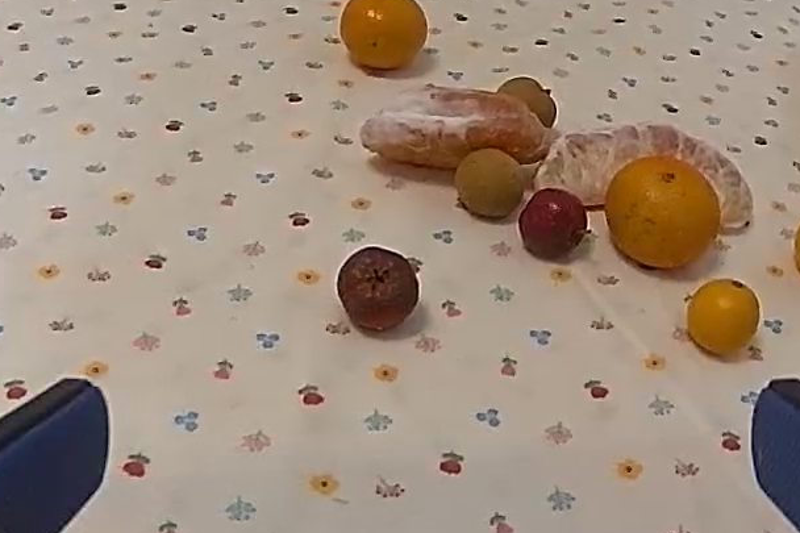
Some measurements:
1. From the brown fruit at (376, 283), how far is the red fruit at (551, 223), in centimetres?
About 7.4 cm
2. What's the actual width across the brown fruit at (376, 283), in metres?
About 0.025 m
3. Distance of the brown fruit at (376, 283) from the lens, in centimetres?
About 30.2 cm
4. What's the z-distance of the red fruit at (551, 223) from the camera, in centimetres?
About 34.4 cm
